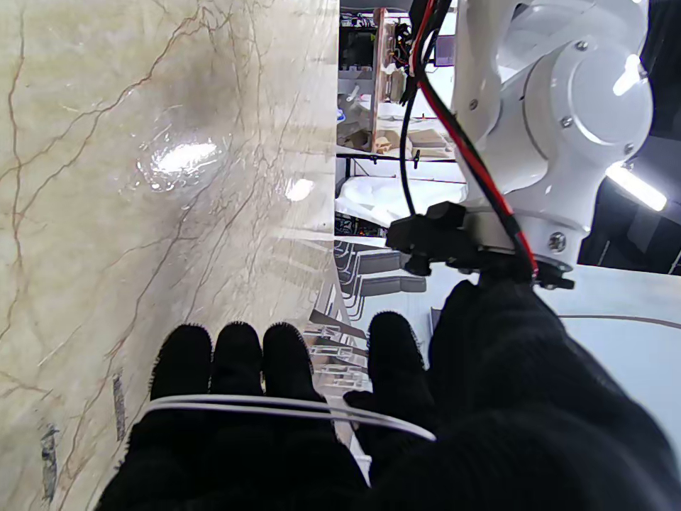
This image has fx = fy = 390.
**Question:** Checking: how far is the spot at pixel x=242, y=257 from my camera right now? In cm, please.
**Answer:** Roughly 43.4 cm.

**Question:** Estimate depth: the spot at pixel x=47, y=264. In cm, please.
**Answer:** 17.9 cm, roughly.

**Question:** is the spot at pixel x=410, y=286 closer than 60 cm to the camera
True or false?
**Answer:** False.

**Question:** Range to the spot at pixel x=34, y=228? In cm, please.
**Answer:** Close to 16.9 cm.

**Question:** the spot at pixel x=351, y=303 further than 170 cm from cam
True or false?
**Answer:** False.

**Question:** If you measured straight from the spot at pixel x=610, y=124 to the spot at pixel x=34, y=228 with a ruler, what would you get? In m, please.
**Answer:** Just about 0.303 m.

